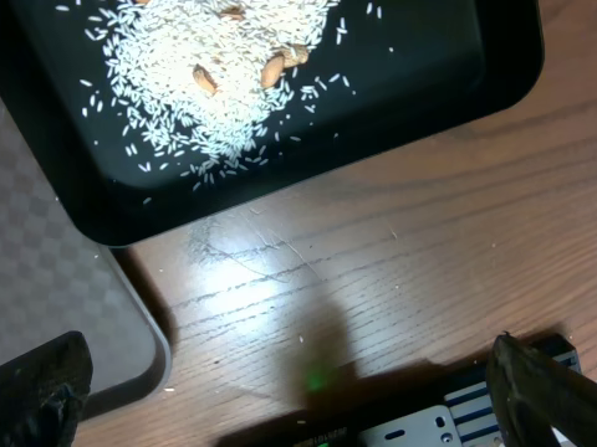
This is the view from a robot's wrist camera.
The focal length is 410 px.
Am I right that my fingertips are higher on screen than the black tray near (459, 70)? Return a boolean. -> False
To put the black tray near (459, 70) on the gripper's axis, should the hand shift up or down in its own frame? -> up
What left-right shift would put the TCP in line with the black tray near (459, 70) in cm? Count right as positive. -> +10.7
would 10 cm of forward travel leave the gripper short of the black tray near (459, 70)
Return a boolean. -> True
